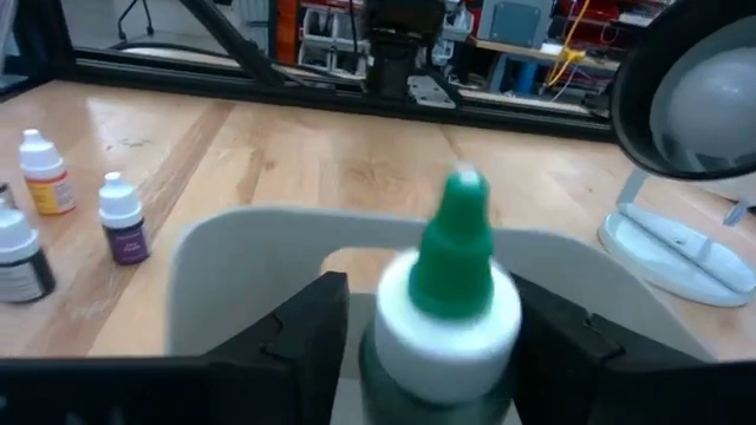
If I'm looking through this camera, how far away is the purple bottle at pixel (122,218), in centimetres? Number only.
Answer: 18.6
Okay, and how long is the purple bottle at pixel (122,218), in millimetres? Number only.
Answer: 48
